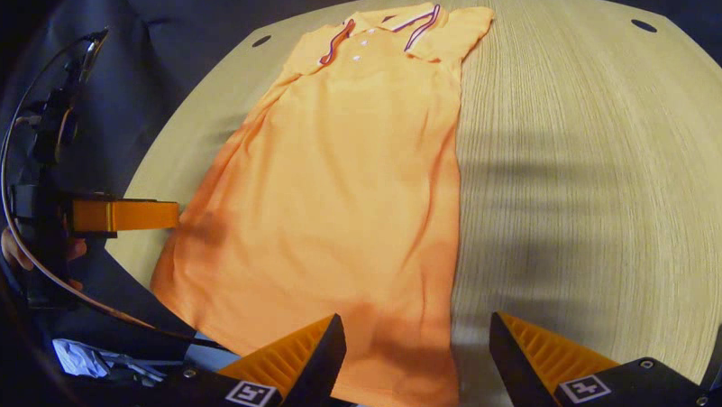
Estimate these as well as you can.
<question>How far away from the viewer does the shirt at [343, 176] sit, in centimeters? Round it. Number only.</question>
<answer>25</answer>
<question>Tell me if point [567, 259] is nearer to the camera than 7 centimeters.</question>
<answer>No.</answer>
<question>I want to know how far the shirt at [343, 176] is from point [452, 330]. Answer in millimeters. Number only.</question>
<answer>163</answer>
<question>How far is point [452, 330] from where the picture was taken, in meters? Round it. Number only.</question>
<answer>0.16</answer>
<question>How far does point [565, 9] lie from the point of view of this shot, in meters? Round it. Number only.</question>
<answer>0.29</answer>
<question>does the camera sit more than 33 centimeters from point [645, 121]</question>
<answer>No.</answer>
